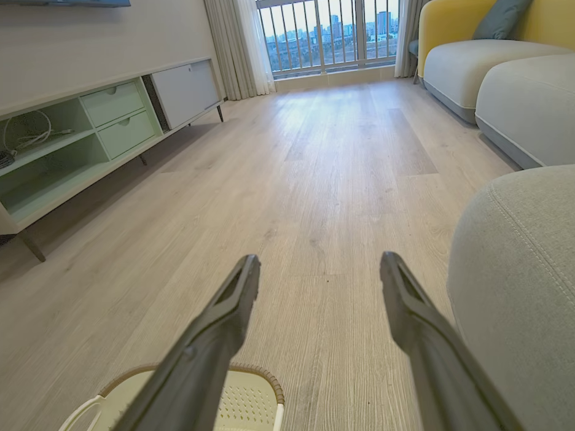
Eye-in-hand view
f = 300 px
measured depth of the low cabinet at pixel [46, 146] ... 4.2ft.
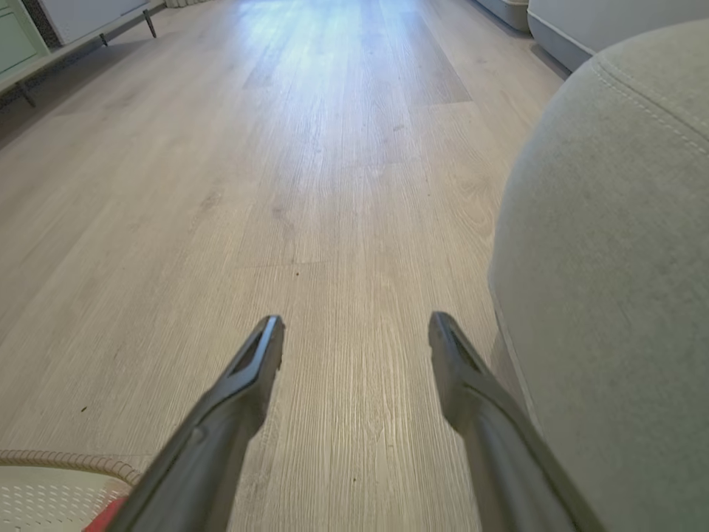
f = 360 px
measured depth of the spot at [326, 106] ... 3.7ft.
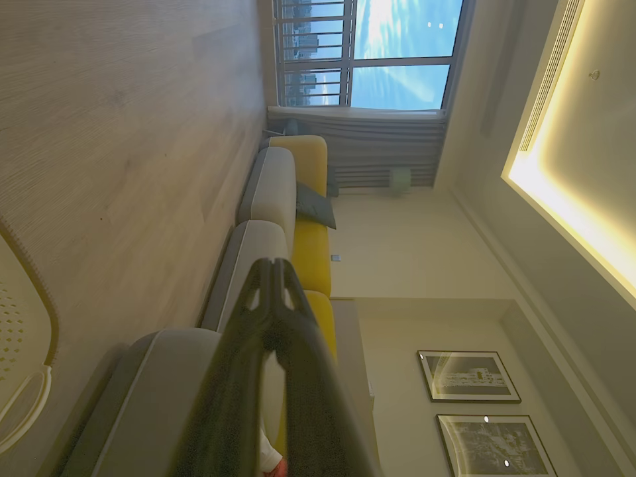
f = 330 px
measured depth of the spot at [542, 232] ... 10.0ft.
